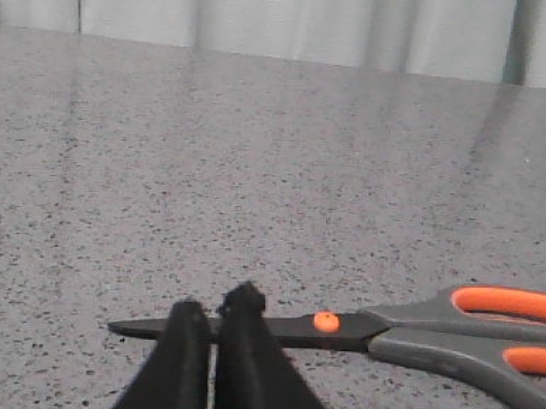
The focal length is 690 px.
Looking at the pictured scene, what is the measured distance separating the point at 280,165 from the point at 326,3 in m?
0.26

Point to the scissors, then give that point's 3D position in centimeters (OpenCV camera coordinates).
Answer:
[442, 339], at (6.3, 5.0, 27.2)

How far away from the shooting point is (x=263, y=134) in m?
0.46

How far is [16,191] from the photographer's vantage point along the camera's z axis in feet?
1.10

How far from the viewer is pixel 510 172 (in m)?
0.47

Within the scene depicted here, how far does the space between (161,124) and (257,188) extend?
0.10m

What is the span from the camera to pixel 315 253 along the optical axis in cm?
33.1

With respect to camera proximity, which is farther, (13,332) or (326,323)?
(326,323)

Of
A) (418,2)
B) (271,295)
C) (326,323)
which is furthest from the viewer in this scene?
(418,2)

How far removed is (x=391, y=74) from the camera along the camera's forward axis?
64.1cm

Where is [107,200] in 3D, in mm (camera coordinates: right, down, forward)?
(-82, -2, 342)

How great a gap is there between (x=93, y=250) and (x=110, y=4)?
36.0 centimetres

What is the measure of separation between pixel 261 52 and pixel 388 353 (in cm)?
42.8

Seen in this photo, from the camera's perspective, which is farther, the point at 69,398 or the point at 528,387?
the point at 528,387

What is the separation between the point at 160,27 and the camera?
0.61 metres

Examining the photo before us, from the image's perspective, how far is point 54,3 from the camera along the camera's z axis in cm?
58.9

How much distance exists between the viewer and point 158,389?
8.5cm

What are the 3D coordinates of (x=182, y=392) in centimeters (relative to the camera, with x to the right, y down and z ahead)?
(-1.1, 2.3, 8.5)
